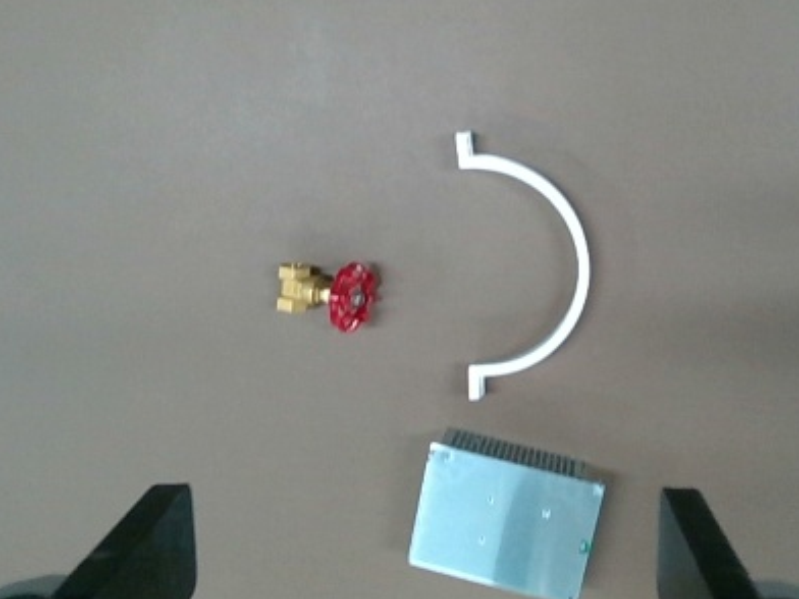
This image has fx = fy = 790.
- How far does the TCP still need to travel forward to reach the level of the white curved bracket seen at (583, 271)?
- 16 inches
- What is the remaining forward travel for the fingers to reach the silver metal box seen at (510, 520)?
- 16 inches
- Please say distance from gripper finger tip until the red-handled brass valve seen at (335, 292).
- 17 inches
- Relative to where the hand is now, is the silver metal box seen at (510, 520) left or right?
- right
- left/right distance from the fingertips to the white curved bracket seen at (583, 271)
- 3 inches to the right
